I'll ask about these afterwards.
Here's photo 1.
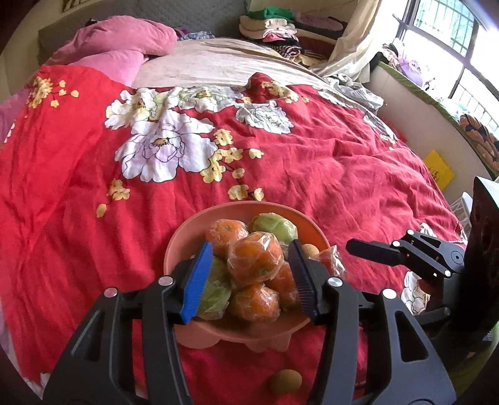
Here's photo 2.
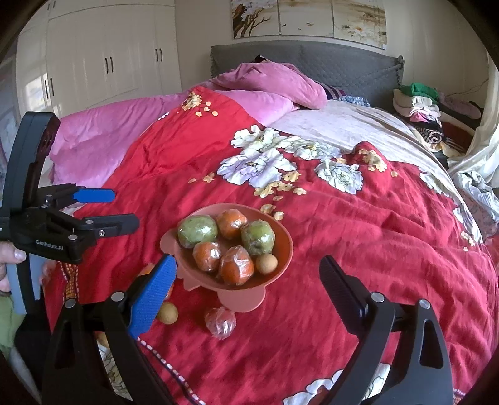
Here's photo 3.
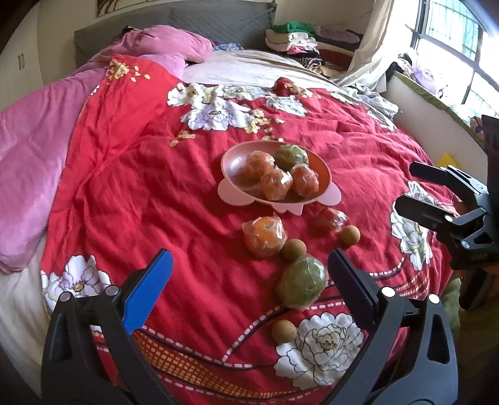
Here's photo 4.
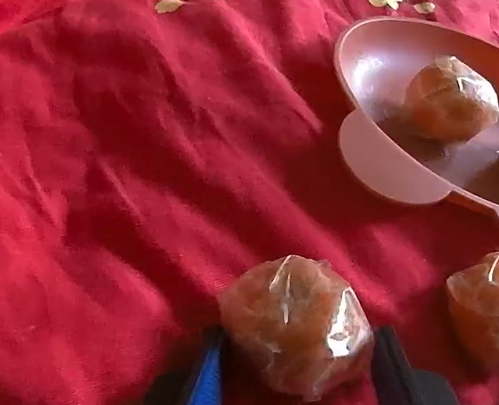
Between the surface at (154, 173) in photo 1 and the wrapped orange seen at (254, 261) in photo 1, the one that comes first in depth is the wrapped orange seen at (254, 261) in photo 1.
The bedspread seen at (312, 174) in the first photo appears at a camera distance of 24 cm.
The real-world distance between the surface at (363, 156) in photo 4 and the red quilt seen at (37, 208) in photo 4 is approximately 12 cm.
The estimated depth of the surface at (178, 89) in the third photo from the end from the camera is 239 cm.
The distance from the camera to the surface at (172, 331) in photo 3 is 13 cm.
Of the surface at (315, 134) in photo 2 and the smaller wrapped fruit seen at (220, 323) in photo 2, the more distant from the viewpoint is the surface at (315, 134) in photo 2.
